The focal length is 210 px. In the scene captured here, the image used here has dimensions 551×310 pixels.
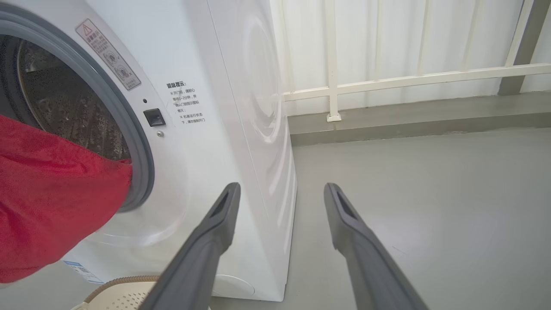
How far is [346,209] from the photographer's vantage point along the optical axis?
90 mm

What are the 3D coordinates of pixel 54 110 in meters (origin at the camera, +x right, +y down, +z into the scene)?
(-0.540, -0.156, 0.489)

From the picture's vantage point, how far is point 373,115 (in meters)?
1.158

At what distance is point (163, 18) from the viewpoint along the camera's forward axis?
0.626 feet

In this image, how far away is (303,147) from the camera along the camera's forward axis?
119.1 centimetres

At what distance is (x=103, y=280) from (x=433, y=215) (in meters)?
1.001

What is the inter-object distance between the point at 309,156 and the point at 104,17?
958mm

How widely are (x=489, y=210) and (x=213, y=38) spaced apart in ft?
2.774

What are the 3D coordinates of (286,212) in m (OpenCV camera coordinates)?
(0.029, 0.109, 0.579)

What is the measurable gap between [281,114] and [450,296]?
23.49 inches

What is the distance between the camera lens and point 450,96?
3.610 ft

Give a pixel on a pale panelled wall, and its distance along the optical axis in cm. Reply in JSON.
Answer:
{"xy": [387, 34], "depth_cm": 96.3}

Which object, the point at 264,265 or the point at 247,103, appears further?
the point at 264,265

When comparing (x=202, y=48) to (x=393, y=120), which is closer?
(x=202, y=48)

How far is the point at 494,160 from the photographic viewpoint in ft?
2.537

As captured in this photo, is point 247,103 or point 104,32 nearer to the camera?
point 104,32

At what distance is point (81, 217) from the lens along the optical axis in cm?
28.1

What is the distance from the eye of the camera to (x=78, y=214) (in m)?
0.279
